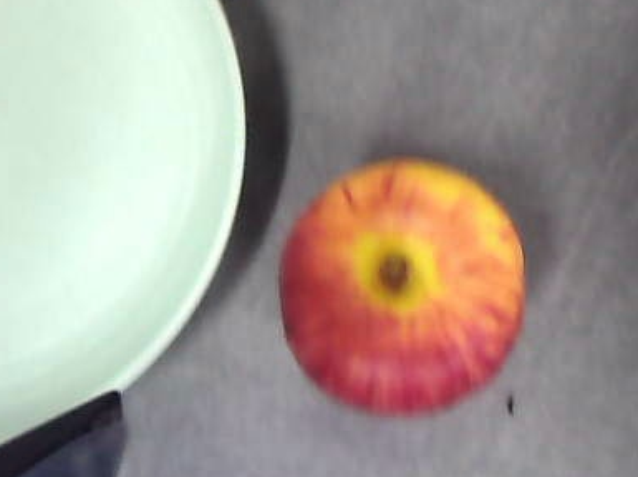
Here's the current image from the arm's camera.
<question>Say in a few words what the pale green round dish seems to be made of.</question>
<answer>Plastic or glazed ceramic</answer>
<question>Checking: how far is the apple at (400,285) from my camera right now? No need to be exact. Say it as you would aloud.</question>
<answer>one hundred ninety-four millimetres</answer>
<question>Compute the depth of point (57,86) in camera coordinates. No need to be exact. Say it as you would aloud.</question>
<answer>two hundred sixty-four millimetres</answer>
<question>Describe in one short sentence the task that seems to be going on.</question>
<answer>The gripper seems to be picking up a piece of fruit, perhaps to put it in the pale green dish.</answer>
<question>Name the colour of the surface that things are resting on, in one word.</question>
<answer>Grey</answer>
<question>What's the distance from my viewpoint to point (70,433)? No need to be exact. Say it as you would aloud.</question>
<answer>one hundred twelve millimetres</answer>
